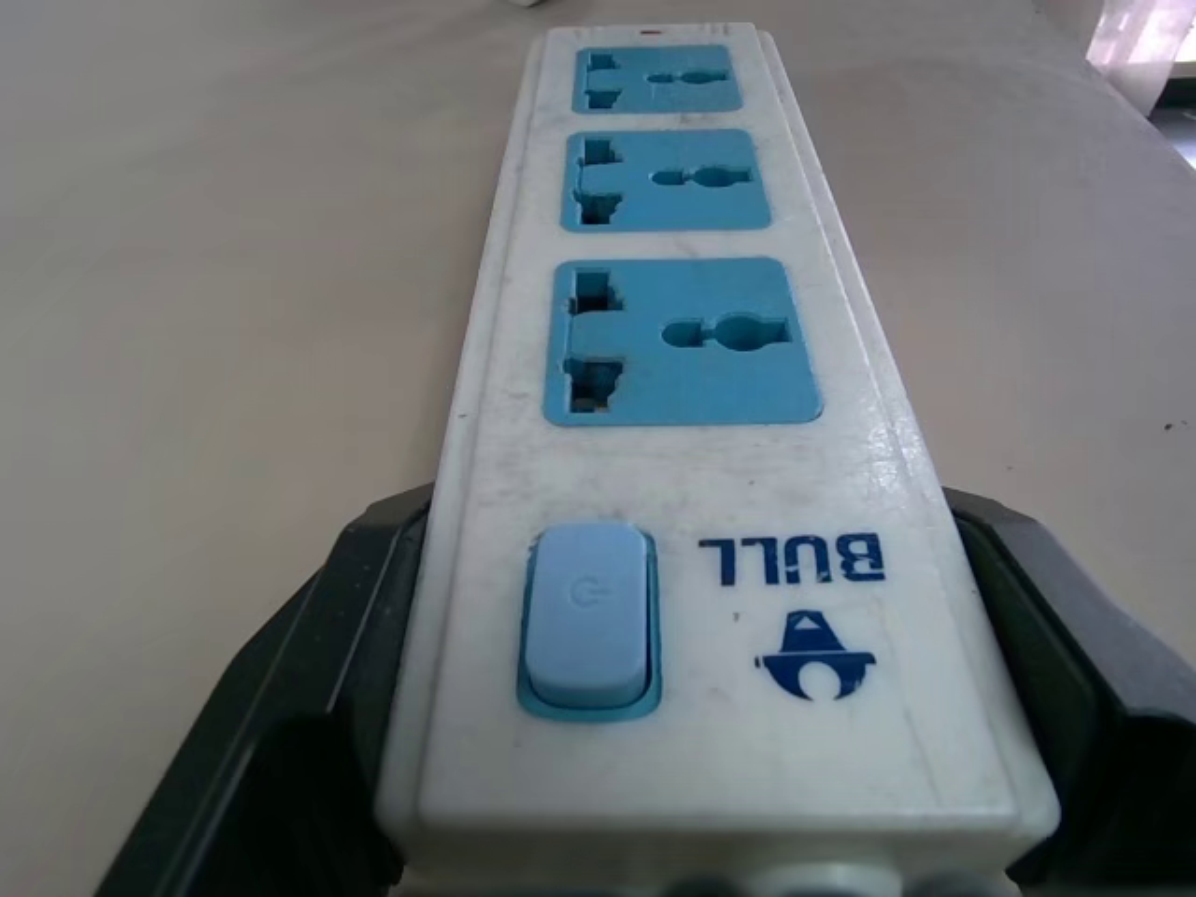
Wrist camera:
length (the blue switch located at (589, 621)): 1.8 cm
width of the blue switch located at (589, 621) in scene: 1.2 cm
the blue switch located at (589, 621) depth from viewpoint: 6.5 cm
